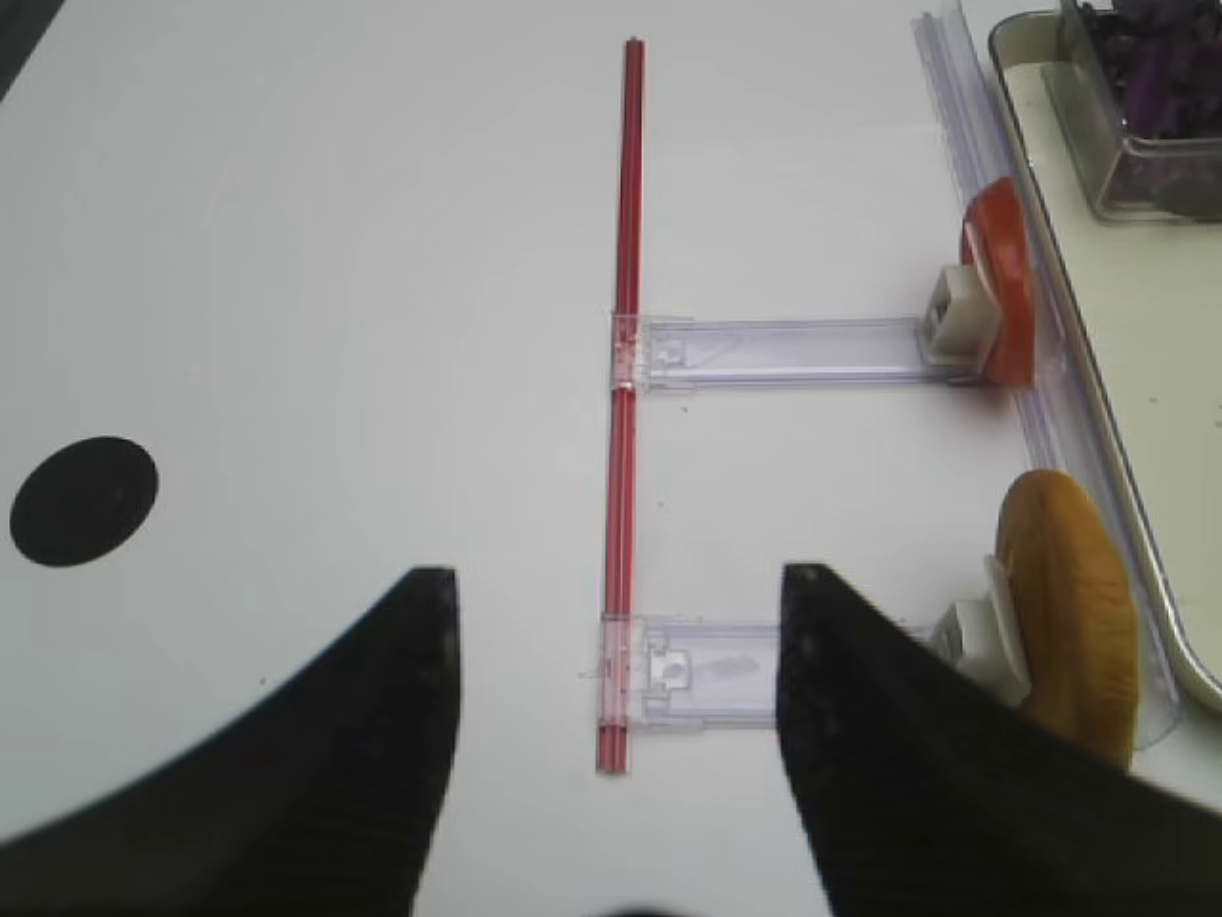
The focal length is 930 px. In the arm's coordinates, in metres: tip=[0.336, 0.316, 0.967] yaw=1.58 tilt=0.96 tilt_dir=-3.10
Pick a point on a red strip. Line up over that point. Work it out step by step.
Red strip: pixel (621, 469)
Where the gripper would land: (644, 874)
Gap right in the image ≈ -0.006 m
Gap up in the image ≈ 0.148 m
Image right, in the arm's axes = (cos(yaw), sin(yaw)) = (cos(1.58), sin(1.58)) = (-0.009, 1.000)
Image up, in the arm's axes = (-sin(yaw), cos(yaw)) = (-1.000, -0.009)
Move = gap right × image right + gap up × image up = -0.006 × (-0.009, 1.000) + 0.148 × (-1.000, -0.009) = (-0.148, -0.007) m
Goal = tip + move = (0.336, 0.316) + (-0.148, -0.007) = (0.188, 0.309) m
Distance to move = √((-0.148)² + (-0.007)²) = 0.148 m
Lined up before moving (within 0.02 m)? 0.148 ≥ 0.02, so no
